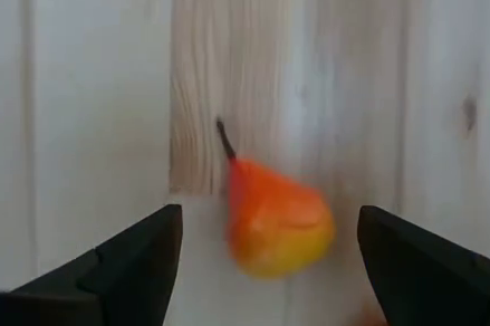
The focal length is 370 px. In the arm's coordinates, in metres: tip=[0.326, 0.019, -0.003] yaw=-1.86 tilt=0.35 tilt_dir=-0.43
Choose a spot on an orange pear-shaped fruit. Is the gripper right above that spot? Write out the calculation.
Orange pear-shaped fruit: pixel (282, 230)
Where the gripper would land: (273, 220)
Error right in the picture: about 0.000 m
Error up in the picture: about -0.001 m
Picture right, in the arm's axes = (cos(yaw), sin(yaw)) = (cos(-1.86), sin(-1.86)) = (-0.285, -0.958)
Picture up, in the arm's axes = (-sin(yaw), cos(yaw)) = (0.958, -0.285)
Move = error right * picture right + error up * picture up = 0.000 * (-0.285, -0.958) + (-0.001) * (0.958, -0.285) = (-0.001, 0.000) m
Target = tip + move = (0.326, 0.019) + (-0.001, 0.000) = (0.325, 0.019) m
Distance to move = sqrt((-0.001)^2 + 0.000^2) = 0.001 m
Lined up (within 0.02 m)? 0.001 < 0.02, so yes
